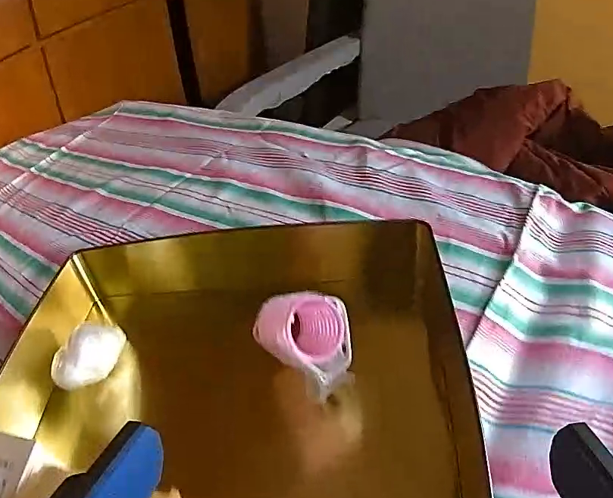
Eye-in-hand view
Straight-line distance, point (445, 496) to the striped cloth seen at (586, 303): 0.180 metres.
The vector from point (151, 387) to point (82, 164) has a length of 0.441 metres.
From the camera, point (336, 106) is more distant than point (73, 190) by 0.524 metres.
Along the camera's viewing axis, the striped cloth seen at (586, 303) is 0.290 metres out.
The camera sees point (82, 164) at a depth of 0.607 metres.
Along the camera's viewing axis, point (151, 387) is 0.288 metres out.
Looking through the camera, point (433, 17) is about 0.860 metres away.
